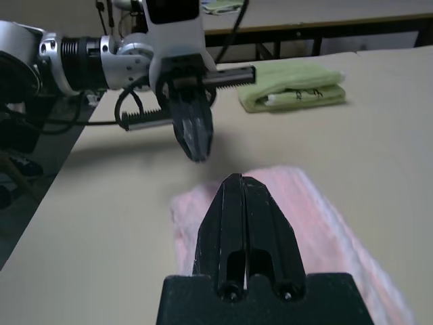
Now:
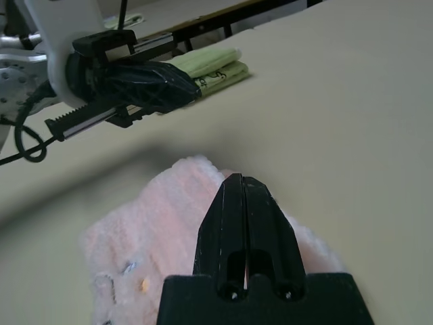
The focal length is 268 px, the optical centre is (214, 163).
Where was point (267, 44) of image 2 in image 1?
[369, 74]
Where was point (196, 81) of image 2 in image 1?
[292, 93]
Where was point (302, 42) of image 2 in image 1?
[408, 83]
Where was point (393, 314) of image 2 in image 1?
out of view
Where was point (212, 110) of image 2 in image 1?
[300, 125]
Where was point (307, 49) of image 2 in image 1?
[412, 92]
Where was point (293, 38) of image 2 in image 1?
[399, 75]
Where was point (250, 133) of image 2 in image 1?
[335, 161]
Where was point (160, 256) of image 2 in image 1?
hidden
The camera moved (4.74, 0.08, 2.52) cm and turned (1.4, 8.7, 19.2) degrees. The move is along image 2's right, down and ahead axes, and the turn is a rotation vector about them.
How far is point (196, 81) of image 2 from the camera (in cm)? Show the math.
Same point in image 1: (292, 93)
Lens distortion: small
With the camera's turn undone = (292, 93) rotated by (-1.4, -8.7, -19.2) degrees = (225, 87)
Parallax in x = 225 - 196 = 29 px
Pixels from centre = 225 - 214 = 11 px
Depth = (focal length * move right - pixels from centre * move ahead) / parallax = (268 * 4.74 - 11 * 2.52) / 29 = (1270.32 - 27.72) / 29 = 1242.6 / 29 = 42.8 cm
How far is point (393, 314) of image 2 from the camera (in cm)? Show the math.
Same point in image 1: out of view, so can't triangulate
Depth ≈ 14.4 cm
